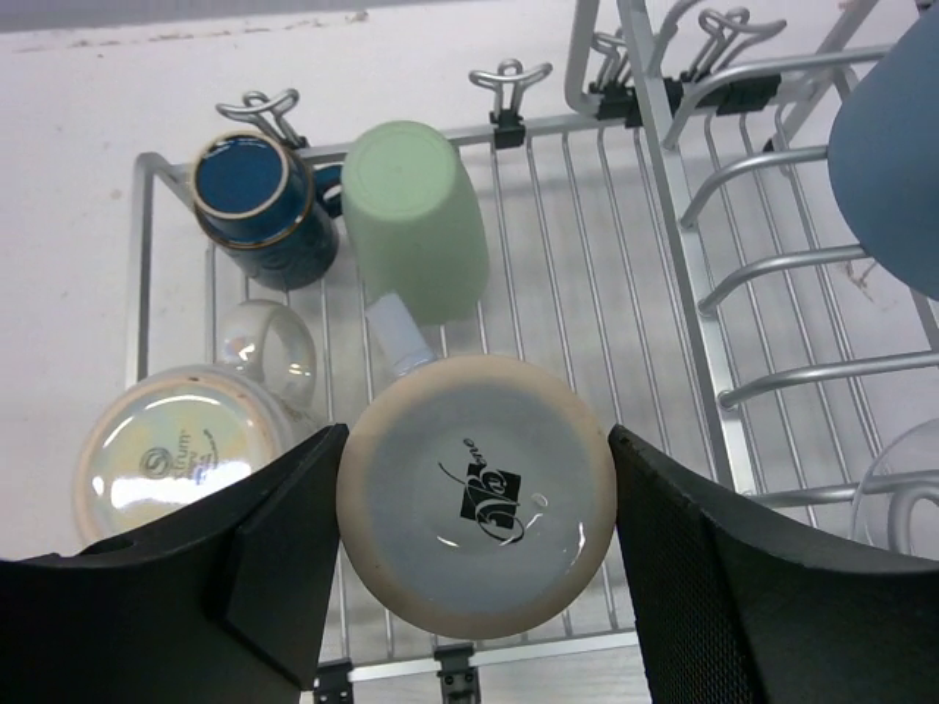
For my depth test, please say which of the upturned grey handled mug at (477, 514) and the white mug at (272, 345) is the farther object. The white mug
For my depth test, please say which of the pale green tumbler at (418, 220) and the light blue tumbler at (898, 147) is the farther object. The pale green tumbler
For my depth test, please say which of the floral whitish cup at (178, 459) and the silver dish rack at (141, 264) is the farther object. The silver dish rack
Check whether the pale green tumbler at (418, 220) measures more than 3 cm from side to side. Yep
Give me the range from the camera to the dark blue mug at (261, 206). About 28.2 cm
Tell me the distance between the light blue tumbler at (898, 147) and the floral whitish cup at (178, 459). About 24.1 cm
